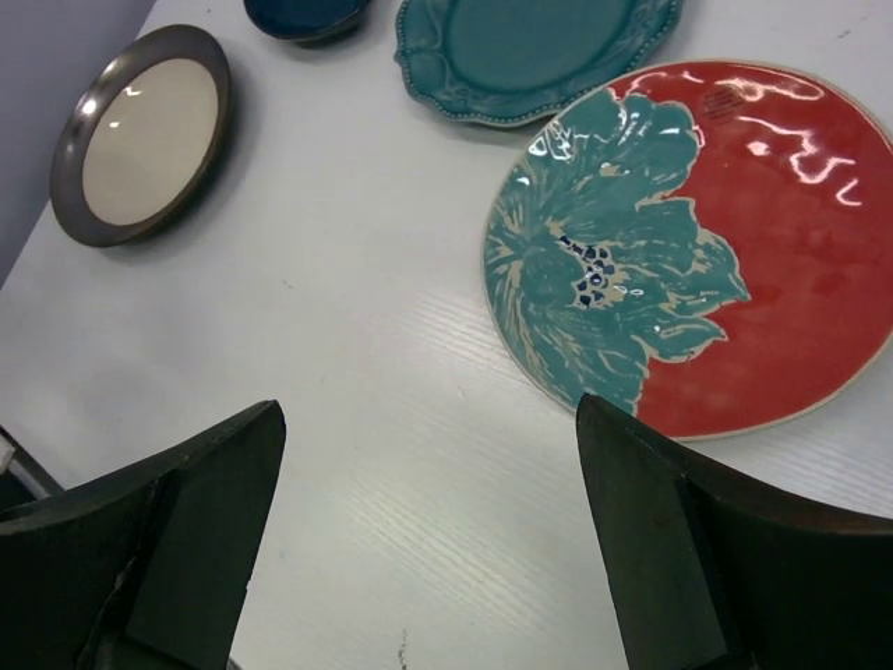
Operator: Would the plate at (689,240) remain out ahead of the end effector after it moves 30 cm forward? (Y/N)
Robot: N
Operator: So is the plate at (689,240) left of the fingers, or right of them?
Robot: right
